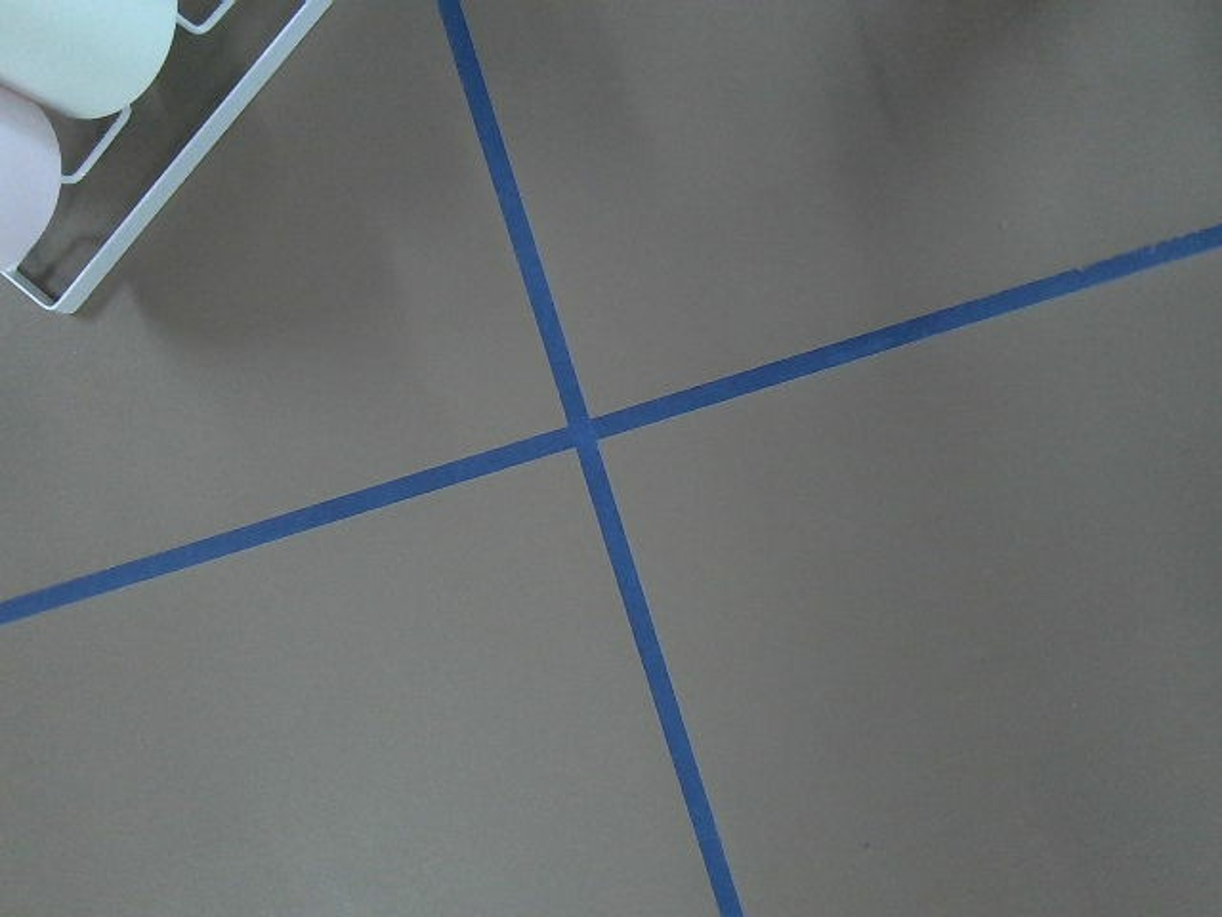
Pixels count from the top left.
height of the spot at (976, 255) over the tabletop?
0.0 inches.
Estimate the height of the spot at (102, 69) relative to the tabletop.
3.9 inches.
